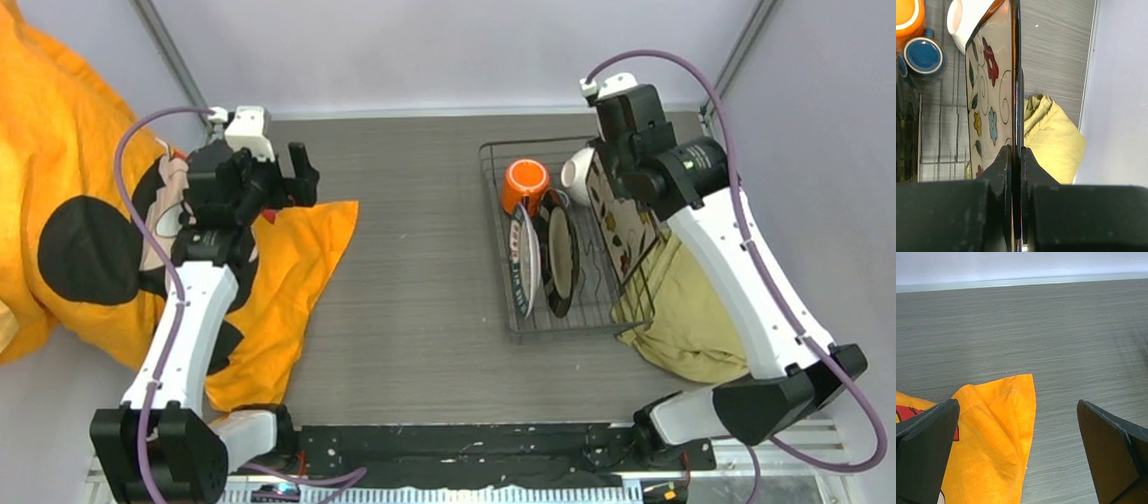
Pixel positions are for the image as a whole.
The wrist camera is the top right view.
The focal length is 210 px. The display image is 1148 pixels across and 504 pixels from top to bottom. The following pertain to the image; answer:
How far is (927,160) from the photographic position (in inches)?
15.50

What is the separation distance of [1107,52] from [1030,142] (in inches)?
12.87

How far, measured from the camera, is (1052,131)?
18.08 inches

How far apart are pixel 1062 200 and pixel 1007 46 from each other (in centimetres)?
11.8

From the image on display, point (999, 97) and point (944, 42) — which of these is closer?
point (999, 97)

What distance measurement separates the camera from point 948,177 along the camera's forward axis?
0.412 metres

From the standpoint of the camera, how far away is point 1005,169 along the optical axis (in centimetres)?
9.6

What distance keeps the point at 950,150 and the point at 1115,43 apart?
0.477 metres

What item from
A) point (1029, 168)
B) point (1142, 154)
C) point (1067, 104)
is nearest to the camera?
point (1029, 168)

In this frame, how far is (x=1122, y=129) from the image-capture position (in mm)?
484

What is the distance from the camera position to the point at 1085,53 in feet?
1.747

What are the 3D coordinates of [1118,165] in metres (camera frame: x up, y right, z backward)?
(-0.093, 0.230, -0.484)

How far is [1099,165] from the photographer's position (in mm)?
536

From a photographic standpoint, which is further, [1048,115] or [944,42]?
[1048,115]

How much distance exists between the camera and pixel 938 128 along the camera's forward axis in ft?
1.305

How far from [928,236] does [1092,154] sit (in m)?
0.572

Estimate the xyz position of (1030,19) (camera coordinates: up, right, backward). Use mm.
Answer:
(241, 20, -461)
